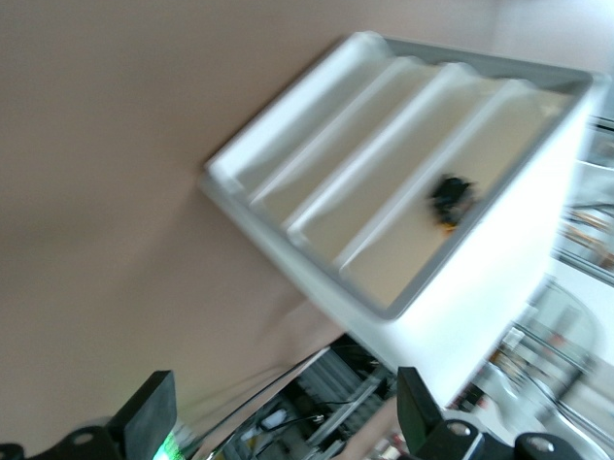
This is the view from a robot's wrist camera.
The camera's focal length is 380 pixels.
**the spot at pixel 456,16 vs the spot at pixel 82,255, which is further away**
spot at pixel 456,16

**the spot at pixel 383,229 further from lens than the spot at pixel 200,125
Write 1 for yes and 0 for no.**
0

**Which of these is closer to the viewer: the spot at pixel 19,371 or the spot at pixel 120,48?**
spot at pixel 120,48

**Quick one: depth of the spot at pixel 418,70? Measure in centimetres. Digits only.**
43.1

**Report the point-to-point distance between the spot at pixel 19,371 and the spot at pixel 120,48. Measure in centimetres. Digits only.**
34.9

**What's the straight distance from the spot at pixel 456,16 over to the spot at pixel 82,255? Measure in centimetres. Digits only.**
63.2

